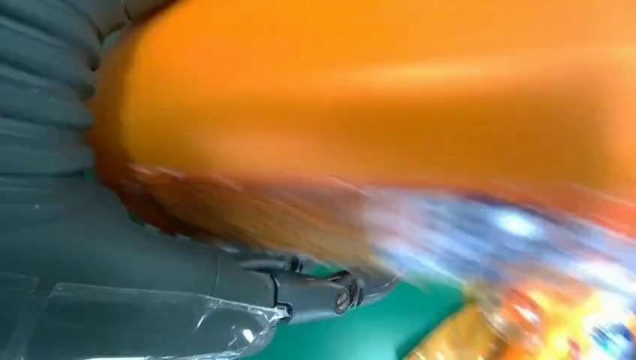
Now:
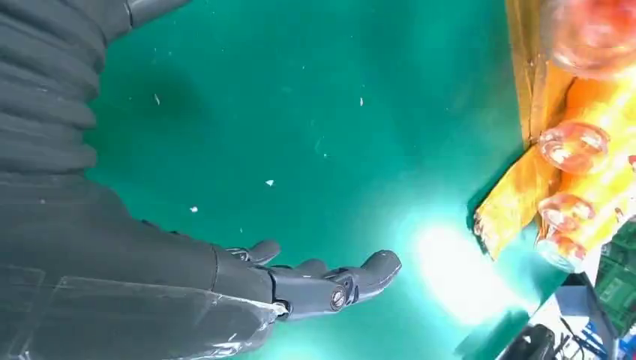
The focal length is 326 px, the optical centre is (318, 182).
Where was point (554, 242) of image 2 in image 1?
out of view
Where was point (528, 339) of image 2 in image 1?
out of view
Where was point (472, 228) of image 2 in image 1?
out of view
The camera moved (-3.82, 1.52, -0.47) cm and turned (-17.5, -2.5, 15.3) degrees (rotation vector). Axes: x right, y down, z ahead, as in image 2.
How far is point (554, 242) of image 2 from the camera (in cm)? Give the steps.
Match in image 1: out of view, so can't triangulate
Depth by eye ≈ 48.1 cm
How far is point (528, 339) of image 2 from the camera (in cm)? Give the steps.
Match in image 1: out of view, so can't triangulate
Depth by eye ≈ 63.5 cm
